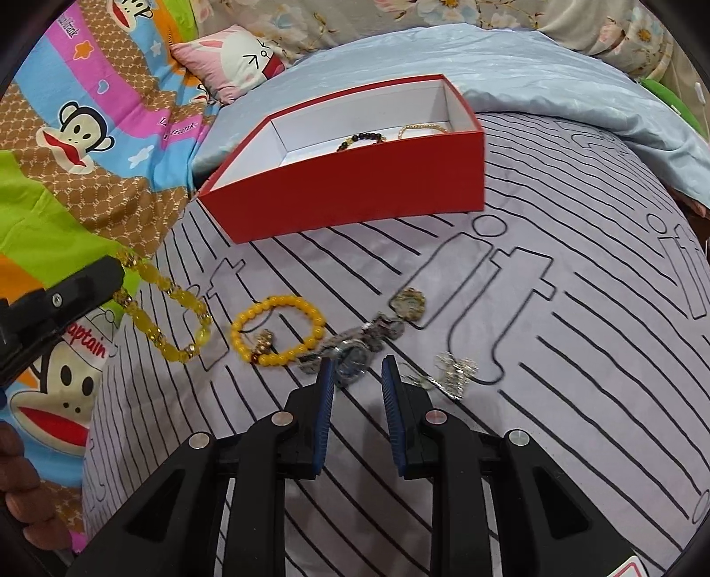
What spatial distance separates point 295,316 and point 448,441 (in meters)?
0.14

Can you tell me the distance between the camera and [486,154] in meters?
0.22

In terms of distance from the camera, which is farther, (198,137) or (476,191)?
(198,137)

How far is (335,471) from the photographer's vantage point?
12.5 cm

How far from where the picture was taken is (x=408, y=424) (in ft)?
0.25

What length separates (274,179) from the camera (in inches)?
7.04

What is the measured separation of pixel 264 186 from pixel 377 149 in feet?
0.29

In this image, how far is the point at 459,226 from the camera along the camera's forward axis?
0.595 feet

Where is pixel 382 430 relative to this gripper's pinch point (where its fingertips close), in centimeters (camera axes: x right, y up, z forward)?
(1.2, -3.1, 0.1)

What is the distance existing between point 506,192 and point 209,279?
0.903 feet

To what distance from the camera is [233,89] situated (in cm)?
63.6

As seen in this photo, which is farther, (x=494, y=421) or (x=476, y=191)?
(x=476, y=191)

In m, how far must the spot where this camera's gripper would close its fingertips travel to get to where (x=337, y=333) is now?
0.04

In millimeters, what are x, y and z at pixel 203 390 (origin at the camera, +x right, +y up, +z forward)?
(-114, -68, 174)

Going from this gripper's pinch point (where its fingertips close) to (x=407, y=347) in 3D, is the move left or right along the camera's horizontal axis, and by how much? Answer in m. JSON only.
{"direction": "right", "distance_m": 0.027}

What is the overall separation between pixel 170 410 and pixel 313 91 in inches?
20.75

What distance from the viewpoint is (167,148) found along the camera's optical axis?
419mm

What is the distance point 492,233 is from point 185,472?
20.4 cm

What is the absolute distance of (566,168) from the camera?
181mm

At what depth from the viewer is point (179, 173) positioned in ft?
1.27

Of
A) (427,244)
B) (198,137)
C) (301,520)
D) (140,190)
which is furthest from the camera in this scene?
(198,137)

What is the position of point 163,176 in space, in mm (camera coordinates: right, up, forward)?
(-364, 231, 389)

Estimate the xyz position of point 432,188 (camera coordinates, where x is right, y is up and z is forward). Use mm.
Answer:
(53, 76, 174)

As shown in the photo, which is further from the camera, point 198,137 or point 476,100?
point 198,137

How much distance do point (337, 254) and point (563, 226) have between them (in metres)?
0.17

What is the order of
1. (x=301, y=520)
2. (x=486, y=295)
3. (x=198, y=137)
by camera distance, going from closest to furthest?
(x=301, y=520)
(x=486, y=295)
(x=198, y=137)

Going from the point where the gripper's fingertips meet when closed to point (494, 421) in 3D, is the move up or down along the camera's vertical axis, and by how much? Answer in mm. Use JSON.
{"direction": "down", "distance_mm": 25}
